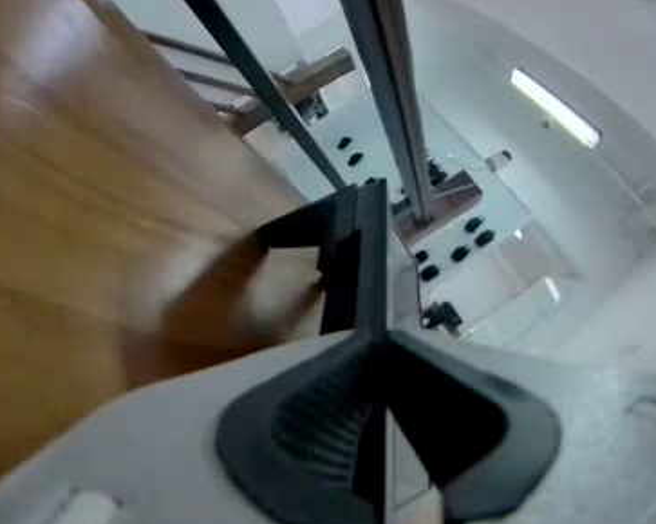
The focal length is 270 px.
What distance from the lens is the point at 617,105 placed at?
2.711 ft

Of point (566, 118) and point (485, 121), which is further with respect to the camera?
point (485, 121)

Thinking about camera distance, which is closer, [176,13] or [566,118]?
[176,13]

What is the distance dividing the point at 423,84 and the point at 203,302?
4568 millimetres

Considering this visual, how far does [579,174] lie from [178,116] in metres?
4.085

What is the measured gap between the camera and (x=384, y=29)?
0.309 metres

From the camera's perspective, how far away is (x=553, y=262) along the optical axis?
2821mm

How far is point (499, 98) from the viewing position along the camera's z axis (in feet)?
9.570

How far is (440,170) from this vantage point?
3.367m

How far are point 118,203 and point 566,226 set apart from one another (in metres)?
3.838

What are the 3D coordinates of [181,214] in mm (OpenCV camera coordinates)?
(-87, -25, 153)

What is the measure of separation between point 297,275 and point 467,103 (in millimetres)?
4192

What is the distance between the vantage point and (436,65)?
10.774ft

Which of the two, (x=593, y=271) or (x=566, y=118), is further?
(x=593, y=271)

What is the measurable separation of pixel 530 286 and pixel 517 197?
48.30 inches

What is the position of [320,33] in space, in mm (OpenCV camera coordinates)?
(-170, -2595, 2465)

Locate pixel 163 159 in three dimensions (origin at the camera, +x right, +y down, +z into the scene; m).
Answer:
(-0.106, -0.059, 0.155)

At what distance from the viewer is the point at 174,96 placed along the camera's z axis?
191mm

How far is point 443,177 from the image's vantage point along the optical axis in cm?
333.2

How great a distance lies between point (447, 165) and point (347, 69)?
216.2cm

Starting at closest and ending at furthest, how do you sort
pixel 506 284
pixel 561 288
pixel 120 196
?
pixel 120 196
pixel 561 288
pixel 506 284

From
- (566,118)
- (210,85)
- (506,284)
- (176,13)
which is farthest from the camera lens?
(506,284)

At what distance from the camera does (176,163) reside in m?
0.166
